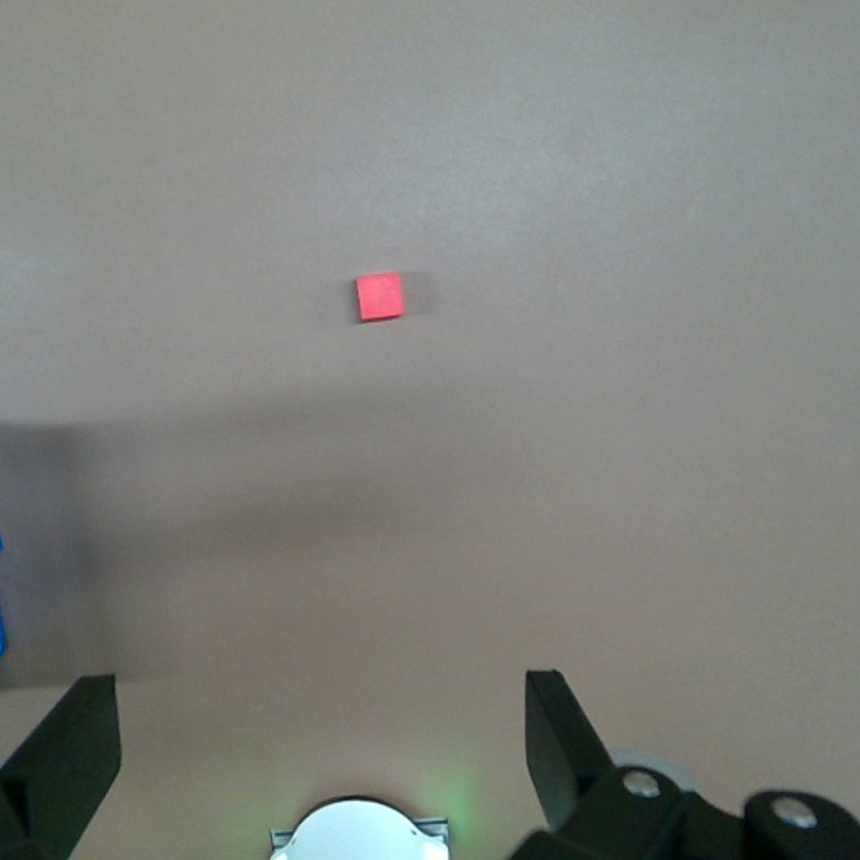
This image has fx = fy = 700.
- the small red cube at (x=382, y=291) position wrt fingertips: 27 mm right, then 128 mm up, then 419 mm forward
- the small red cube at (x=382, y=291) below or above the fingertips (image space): above
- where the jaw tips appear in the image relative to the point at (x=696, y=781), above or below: above
